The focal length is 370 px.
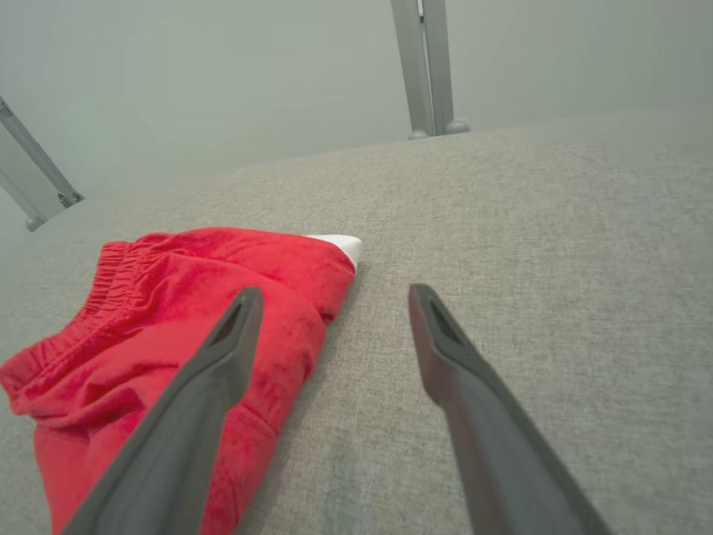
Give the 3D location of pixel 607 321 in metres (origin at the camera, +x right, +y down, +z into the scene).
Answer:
(0.104, 0.022, 0.162)

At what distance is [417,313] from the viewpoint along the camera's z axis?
0.322 ft

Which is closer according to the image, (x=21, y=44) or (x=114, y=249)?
(x=114, y=249)

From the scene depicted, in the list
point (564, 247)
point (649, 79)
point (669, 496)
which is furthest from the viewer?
point (649, 79)

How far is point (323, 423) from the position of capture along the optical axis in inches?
6.21

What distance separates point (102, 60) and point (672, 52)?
3.106ft

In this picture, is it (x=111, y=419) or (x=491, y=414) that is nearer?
(x=491, y=414)

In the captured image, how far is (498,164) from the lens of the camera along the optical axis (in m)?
0.27

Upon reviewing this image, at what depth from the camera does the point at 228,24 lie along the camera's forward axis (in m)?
0.58

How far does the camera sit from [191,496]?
0.06 metres

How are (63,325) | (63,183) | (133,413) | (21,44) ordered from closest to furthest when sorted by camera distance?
1. (133,413)
2. (63,325)
3. (21,44)
4. (63,183)

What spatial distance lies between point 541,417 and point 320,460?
8.6cm

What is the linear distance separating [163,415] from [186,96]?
0.78 m

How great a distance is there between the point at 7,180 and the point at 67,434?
3.514 ft

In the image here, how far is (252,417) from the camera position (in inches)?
5.31

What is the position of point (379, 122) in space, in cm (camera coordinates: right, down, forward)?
(4.0, -25.9, 66.1)

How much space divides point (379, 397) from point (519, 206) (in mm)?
144

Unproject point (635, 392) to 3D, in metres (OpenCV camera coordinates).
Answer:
(0.100, 0.045, 0.140)

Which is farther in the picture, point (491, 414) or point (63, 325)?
point (63, 325)

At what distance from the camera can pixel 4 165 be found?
2.732ft

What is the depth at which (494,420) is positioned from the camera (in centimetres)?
7.0

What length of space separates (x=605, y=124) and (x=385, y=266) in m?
0.21

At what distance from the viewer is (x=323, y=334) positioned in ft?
0.57
